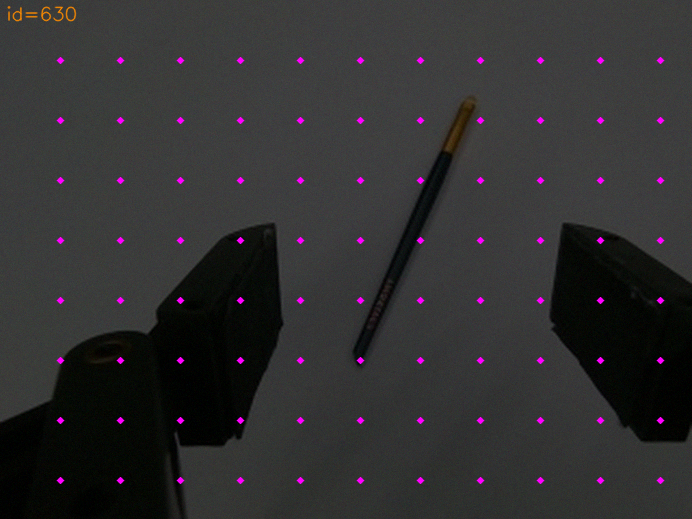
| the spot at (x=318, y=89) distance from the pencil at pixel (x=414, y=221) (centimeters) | 10 |
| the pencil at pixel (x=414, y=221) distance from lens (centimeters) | 22 |
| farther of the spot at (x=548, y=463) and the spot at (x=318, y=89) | spot at (x=318, y=89) |
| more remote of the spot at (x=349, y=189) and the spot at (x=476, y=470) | spot at (x=349, y=189) |
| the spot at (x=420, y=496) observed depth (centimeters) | 17 |
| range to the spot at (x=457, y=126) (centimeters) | 23 |
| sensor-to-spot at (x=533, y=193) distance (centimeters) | 22 |
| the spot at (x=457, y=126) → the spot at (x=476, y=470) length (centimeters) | 16 |
